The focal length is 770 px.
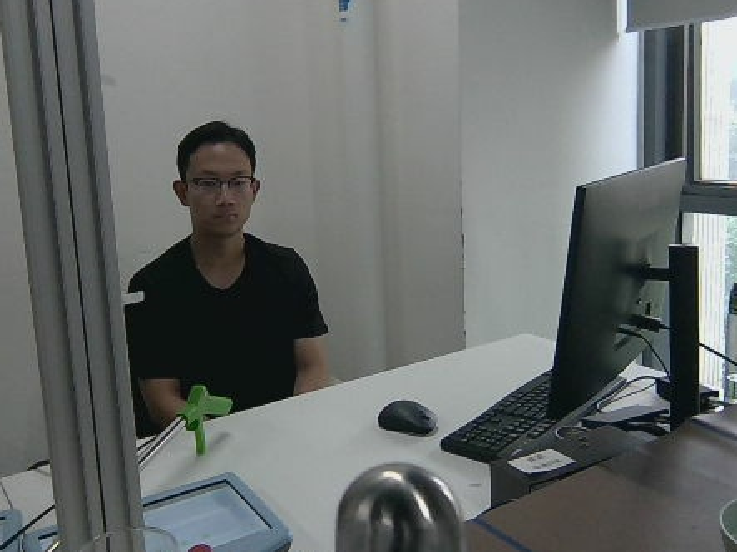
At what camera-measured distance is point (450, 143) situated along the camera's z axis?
2438mm

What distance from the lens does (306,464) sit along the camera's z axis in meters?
1.244

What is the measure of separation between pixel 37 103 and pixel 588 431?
92.9 centimetres

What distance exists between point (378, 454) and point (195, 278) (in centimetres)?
73.0

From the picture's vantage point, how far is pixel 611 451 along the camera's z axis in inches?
43.59

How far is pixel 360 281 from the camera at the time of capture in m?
2.771

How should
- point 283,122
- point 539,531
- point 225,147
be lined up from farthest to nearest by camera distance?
1. point 283,122
2. point 225,147
3. point 539,531

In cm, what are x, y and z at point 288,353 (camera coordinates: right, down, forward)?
(-19.2, 18.5, 186.5)

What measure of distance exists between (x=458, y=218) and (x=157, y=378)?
44.65 inches

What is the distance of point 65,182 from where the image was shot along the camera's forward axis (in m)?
0.543

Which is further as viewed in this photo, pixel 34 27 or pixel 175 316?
pixel 175 316

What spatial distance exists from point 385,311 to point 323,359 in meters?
0.943

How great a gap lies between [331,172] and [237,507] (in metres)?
1.891

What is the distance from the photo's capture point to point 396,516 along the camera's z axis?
5.84 inches

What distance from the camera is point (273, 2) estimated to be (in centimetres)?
268.8

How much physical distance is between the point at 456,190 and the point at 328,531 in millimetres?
1571

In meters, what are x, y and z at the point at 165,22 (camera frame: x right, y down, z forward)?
(-0.669, -0.836, 2.495)

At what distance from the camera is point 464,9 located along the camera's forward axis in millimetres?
2316

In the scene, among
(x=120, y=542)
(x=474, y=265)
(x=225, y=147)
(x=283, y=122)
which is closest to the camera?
(x=120, y=542)

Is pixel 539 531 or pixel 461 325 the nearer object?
pixel 539 531

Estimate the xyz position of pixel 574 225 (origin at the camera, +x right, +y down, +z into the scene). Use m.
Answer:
(0.257, -0.064, 0.972)

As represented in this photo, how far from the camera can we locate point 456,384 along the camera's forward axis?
1574mm

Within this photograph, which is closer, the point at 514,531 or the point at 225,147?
the point at 514,531
